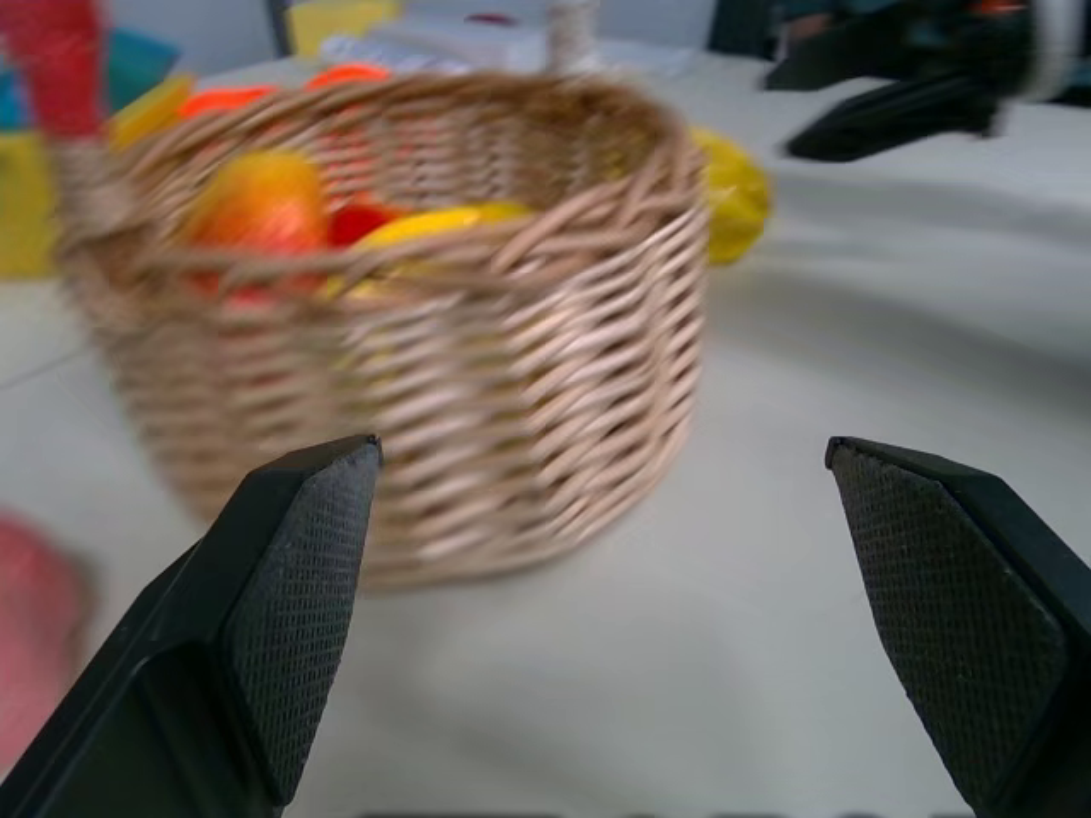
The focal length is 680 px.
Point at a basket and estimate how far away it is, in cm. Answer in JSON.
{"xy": [517, 357], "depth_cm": 15.9}
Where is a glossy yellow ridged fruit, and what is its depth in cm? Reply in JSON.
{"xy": [740, 196], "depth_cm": 34.5}
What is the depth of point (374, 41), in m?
0.704
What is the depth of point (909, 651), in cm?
8.2
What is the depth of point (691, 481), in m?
0.236
